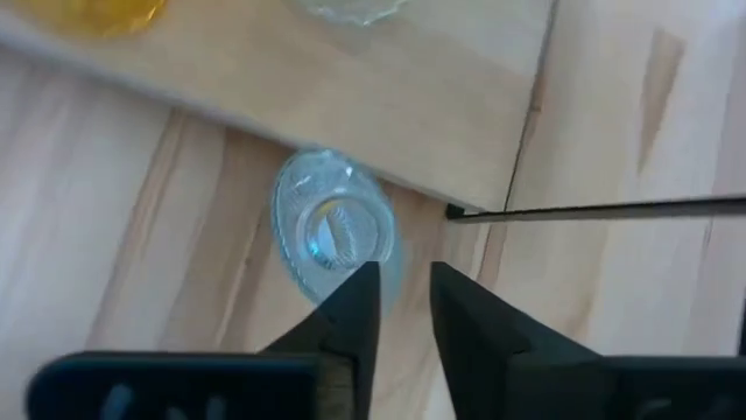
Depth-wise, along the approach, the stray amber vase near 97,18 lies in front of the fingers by 6 cm.
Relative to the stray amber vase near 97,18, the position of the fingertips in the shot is lower.
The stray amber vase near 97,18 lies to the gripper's left.
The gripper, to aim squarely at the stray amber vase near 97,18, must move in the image up.
